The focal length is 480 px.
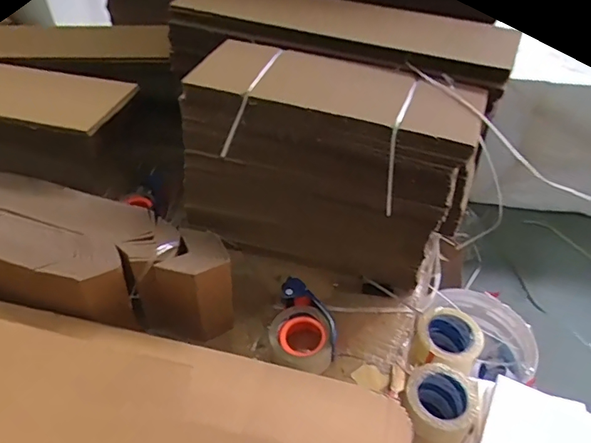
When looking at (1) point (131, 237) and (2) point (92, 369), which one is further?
(1) point (131, 237)

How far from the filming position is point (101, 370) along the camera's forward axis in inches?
17.30

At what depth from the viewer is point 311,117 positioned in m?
0.680

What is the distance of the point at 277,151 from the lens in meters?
0.751

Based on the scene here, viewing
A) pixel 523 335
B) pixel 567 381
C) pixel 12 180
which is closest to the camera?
pixel 12 180

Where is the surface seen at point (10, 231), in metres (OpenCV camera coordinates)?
(-0.445, 0.015, 0.742)

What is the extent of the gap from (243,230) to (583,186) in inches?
86.99

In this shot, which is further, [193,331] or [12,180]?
[12,180]

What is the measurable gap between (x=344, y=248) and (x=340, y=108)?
0.255 meters

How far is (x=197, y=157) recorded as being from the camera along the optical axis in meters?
0.829

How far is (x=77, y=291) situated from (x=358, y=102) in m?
0.513

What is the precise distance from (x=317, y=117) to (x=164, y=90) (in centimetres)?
40.9

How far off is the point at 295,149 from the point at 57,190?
0.414 meters

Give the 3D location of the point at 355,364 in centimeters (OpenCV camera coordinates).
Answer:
(10.0, 23.9, 79.3)

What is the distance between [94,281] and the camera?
2.207 feet

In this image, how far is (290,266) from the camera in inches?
36.33

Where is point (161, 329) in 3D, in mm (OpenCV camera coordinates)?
(-225, 181, 796)

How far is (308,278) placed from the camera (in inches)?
36.15

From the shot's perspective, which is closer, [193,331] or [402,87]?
[402,87]

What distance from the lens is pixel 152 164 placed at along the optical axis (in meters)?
1.039

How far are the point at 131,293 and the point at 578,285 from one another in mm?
2529

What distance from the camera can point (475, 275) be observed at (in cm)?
259.7

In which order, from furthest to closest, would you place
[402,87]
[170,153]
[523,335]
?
[523,335] > [170,153] > [402,87]
